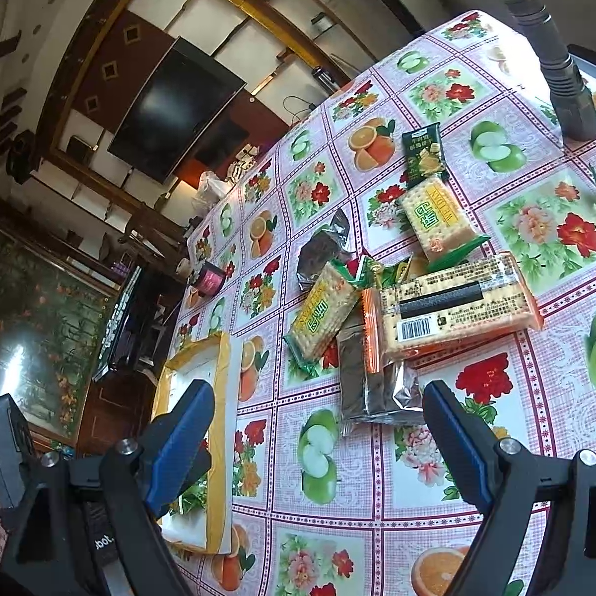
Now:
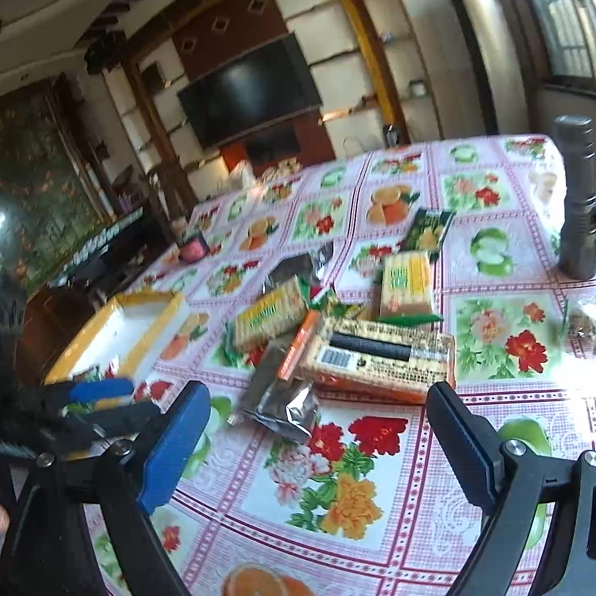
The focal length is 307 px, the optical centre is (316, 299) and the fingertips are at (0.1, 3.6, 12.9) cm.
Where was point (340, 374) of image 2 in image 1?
[428, 342]
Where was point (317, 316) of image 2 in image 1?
[374, 294]
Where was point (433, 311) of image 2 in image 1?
[476, 232]
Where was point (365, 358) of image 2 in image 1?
[442, 315]
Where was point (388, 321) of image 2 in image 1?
[442, 265]
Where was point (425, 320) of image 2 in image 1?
[473, 246]
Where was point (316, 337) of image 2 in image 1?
[386, 316]
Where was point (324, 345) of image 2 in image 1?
[398, 320]
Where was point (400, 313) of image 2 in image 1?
[446, 250]
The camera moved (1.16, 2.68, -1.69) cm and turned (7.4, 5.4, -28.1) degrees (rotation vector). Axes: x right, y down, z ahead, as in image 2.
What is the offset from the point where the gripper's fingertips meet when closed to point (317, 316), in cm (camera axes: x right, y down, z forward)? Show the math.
In image 1: (374, 294)
Lens distortion: small
Corrected for the turn = (374, 294) rotated by (-7.4, -5.4, 28.1) degrees = (332, 353)
Shift in y = 353 - 316 = 37 px
Pixels from centre = 353 - 299 = 54 px
Depth = (focal length × move down - pixels from centre × move ahead) / shift = (307 × 2.68 - 54 × (-1.69)) / 37 = (822.76 - (-91.26)) / 37 = 914.02 / 37 = 24.7 cm
Right of the camera = (x - centre x) × depth / focal length = (317 - 316) × 24.7 / 307 = 0.1 cm
Down from the camera = (y - centre y) × depth / focal length = (316 - 299) × 24.7 / 307 = 1.4 cm
From the fingertips = (right, down, depth) - fingertips = (0.1, 1.4, 24.7) - (0.1, 3.6, 12.9) = (0.0, -2.2, 11.8) cm
Between the fingers? no
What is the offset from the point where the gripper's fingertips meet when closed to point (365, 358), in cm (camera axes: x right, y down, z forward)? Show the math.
In image 1: (442, 315)
Lens distortion: too large to triangulate
Estimated depth ≈ 20.9 cm
Right of the camera = (x - centre x) × depth / focal length = (365 - 316) × 20.9 / 307 = 3.3 cm
Down from the camera = (y - centre y) × depth / focal length = (358 - 299) × 20.9 / 307 = 4.0 cm
From the fingertips = (right, down, depth) - fingertips = (3.3, 4.0, 20.9) - (0.1, 3.6, 12.9) = (3.2, 0.4, 8.0) cm
Between the fingers? no
